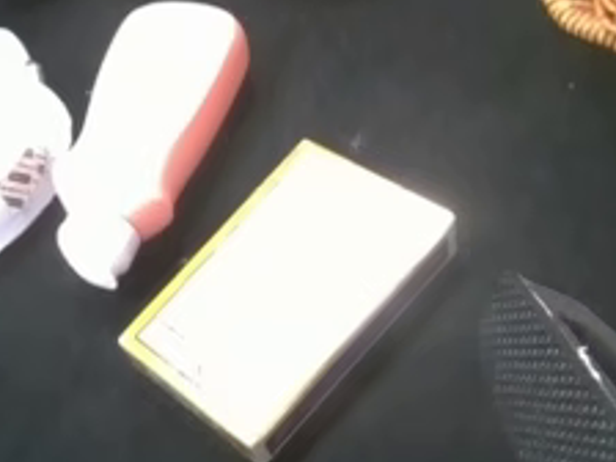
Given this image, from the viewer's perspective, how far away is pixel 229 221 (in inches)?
12.10

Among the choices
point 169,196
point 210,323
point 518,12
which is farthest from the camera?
point 518,12

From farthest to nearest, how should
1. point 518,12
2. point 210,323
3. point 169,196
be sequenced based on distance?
point 518,12 → point 169,196 → point 210,323

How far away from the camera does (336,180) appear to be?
0.306 m

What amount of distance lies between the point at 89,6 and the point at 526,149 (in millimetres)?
203

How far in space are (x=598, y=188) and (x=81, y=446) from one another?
18.2 cm

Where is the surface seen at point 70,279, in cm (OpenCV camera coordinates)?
(-8.8, 1.7, 32.7)

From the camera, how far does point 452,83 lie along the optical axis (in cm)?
34.1

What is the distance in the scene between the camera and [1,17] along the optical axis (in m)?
0.416

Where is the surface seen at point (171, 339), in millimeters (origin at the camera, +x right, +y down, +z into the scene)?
(-44, 35, 286)

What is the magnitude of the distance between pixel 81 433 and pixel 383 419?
3.90 inches

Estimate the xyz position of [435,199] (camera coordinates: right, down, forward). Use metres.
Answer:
(0.040, -0.010, 0.316)

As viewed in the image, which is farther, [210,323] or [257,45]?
[257,45]

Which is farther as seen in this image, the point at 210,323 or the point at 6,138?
the point at 6,138

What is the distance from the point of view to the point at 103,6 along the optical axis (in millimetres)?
404

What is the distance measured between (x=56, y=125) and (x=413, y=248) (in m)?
0.157

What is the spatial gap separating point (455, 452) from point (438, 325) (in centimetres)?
4.1

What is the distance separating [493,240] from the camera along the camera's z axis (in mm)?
304

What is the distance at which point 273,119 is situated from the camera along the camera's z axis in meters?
0.348

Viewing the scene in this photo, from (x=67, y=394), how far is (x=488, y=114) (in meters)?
0.172

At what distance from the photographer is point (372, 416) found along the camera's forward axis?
277mm

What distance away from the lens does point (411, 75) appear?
0.347m
